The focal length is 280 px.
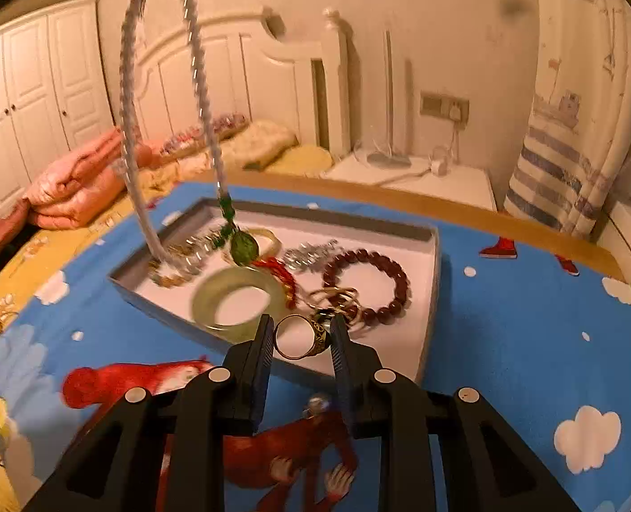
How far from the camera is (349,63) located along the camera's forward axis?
834 millimetres

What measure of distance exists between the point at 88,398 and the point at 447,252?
37.2 cm

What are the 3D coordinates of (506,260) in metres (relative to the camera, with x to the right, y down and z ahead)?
(0.210, 0.005, 0.250)

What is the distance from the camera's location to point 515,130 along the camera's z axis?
2.289 ft

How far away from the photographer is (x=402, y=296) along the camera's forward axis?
21.6 centimetres

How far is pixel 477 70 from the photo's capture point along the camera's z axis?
64.6cm

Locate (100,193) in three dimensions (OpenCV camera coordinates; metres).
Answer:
(-0.838, -0.248, 0.822)

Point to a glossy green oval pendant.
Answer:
(243, 246)

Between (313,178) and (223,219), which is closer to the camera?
(223,219)

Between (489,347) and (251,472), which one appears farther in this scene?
(489,347)

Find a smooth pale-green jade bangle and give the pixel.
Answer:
(234, 299)

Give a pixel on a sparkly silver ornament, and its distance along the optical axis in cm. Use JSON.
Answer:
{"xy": [308, 252], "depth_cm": 26.4}

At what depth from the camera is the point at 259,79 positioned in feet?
3.188

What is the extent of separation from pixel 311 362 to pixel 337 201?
8.79 inches

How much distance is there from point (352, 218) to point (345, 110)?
0.818 meters

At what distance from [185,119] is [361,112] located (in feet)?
3.183

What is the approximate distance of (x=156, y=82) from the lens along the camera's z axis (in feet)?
3.869

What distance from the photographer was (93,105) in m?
1.396

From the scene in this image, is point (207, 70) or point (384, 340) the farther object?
point (207, 70)

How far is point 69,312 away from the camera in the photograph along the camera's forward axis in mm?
226
